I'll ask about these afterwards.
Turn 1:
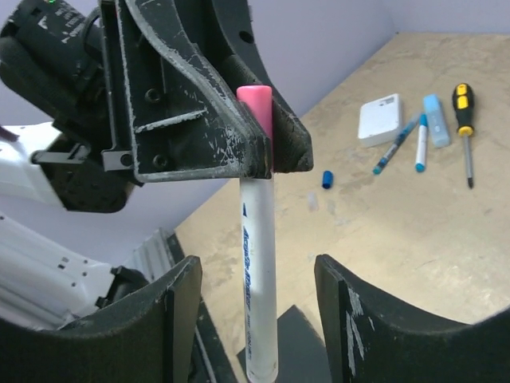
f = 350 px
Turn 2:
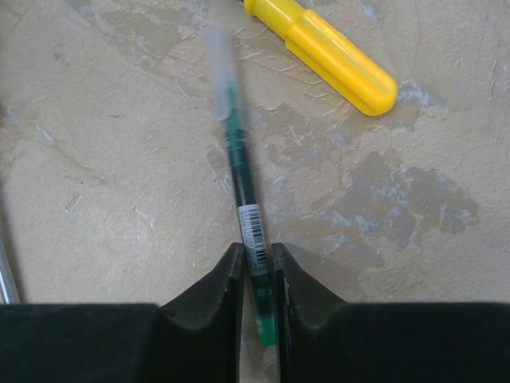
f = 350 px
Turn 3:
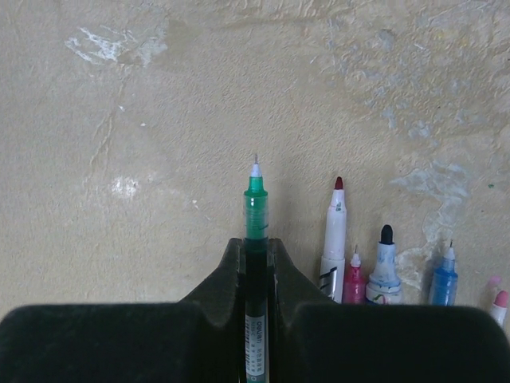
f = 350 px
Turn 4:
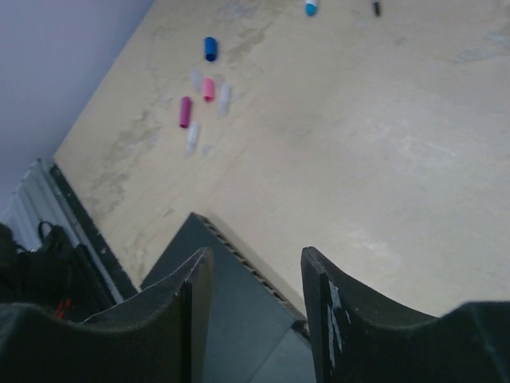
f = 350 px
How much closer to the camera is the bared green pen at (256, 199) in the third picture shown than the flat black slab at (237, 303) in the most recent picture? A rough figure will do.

17 cm

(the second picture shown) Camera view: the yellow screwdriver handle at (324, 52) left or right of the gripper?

right

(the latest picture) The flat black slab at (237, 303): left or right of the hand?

left

